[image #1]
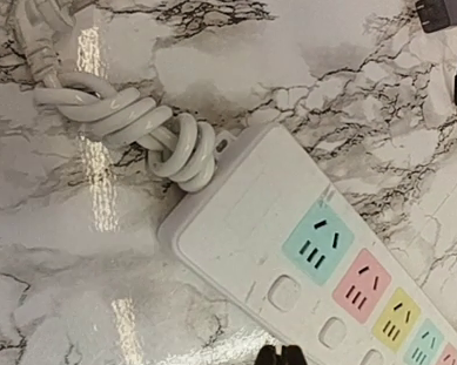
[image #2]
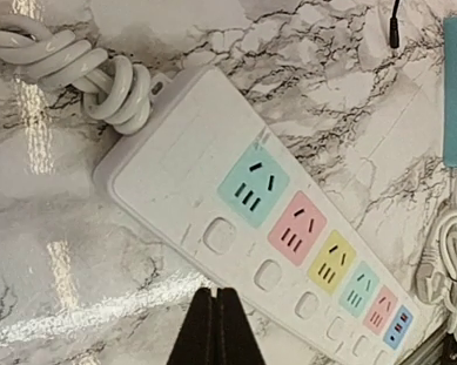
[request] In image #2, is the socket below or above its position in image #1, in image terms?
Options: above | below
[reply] above
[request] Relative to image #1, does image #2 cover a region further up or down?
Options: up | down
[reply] down
